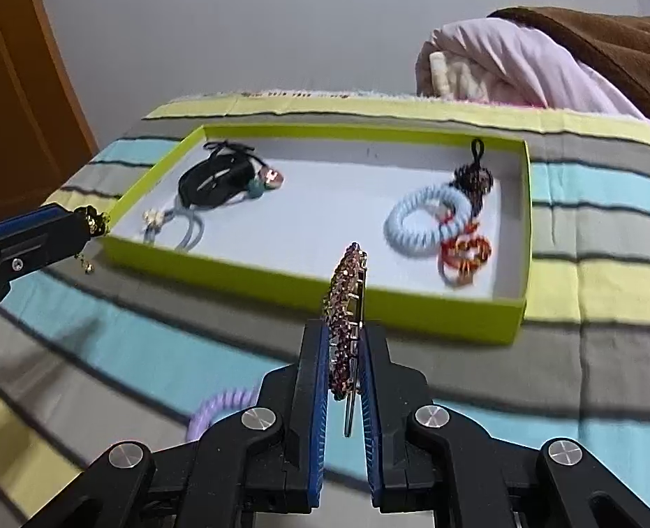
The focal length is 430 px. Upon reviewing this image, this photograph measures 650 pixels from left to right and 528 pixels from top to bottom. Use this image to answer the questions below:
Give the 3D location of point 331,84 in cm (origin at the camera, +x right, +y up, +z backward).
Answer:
(1.8, 57.0, -128.5)

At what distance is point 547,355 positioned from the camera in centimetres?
18.9

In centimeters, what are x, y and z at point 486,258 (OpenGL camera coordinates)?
(8.8, 0.2, -22.2)

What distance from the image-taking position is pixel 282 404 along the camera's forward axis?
3.38 inches

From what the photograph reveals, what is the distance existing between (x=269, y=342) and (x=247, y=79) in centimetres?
120.4

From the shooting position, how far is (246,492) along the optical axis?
0.209 ft

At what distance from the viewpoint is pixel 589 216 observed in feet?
0.80

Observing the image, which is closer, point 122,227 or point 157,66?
point 122,227

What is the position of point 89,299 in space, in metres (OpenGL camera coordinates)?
(-0.168, -0.028, -0.273)

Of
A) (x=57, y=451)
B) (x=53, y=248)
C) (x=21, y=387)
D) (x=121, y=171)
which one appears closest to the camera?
(x=53, y=248)

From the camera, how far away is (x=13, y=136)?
0.91 meters

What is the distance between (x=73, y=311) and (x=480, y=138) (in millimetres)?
313

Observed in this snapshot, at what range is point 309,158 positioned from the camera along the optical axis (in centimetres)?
34.5

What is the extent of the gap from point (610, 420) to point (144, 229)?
1.073ft

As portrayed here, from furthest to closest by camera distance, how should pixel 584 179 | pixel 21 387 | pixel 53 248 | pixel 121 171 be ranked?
pixel 121 171
pixel 584 179
pixel 21 387
pixel 53 248

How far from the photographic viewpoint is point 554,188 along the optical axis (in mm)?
273

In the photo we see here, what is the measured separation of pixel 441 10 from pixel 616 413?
132.7 centimetres

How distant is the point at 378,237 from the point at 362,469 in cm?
14.5

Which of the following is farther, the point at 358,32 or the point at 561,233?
the point at 358,32

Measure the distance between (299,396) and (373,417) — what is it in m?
0.02

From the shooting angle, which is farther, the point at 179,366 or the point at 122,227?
the point at 122,227

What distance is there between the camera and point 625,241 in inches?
8.75

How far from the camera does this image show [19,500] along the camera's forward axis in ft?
0.55
